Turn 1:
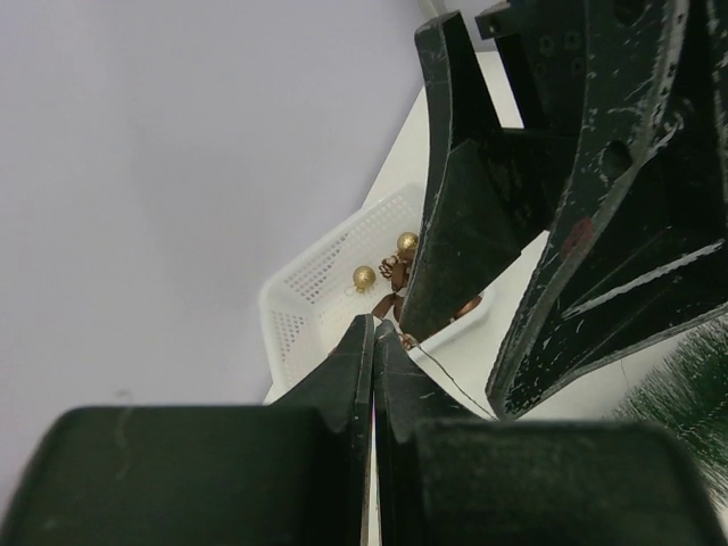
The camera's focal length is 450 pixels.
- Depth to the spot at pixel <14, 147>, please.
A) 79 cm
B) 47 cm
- B
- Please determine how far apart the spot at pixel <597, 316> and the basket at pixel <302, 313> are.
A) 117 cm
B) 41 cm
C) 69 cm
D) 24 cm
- C
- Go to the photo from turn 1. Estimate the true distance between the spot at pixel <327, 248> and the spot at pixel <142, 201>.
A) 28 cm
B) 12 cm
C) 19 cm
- A
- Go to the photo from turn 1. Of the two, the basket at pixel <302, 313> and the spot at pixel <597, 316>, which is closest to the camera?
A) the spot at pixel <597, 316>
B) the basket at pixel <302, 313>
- A
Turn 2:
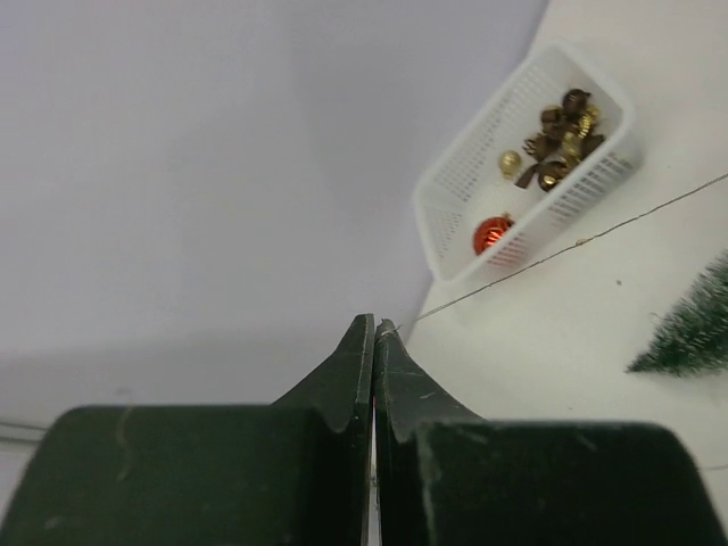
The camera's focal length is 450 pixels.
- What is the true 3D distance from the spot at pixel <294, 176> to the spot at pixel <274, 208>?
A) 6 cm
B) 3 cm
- A
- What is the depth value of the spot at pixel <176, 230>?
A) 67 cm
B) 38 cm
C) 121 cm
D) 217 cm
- A
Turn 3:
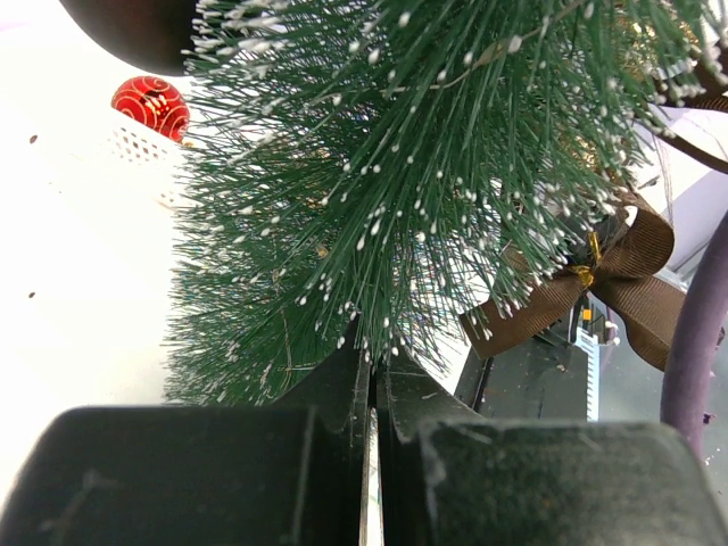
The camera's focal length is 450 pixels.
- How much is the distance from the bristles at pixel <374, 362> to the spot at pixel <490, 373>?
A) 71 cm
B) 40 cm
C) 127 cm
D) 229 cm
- B
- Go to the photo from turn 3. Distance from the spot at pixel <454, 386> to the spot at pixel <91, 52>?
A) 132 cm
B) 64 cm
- B
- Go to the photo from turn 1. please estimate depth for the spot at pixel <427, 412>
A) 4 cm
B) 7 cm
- B
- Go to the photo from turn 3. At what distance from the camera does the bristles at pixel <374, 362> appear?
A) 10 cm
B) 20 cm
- A
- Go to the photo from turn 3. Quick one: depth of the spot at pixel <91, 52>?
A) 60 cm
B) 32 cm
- A
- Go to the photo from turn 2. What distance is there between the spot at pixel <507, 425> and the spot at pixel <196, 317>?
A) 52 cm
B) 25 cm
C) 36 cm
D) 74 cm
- D
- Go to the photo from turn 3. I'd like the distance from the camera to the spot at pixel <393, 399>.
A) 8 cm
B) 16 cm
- A
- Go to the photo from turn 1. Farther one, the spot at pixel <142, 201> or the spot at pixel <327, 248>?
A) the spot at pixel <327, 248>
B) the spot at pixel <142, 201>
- A
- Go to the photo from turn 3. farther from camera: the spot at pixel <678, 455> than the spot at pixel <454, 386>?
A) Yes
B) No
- B
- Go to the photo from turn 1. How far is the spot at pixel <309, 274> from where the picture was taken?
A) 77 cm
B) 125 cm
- A
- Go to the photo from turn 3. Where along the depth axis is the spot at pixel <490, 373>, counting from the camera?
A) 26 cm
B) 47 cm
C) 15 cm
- B
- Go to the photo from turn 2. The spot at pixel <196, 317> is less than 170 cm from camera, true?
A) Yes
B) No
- A
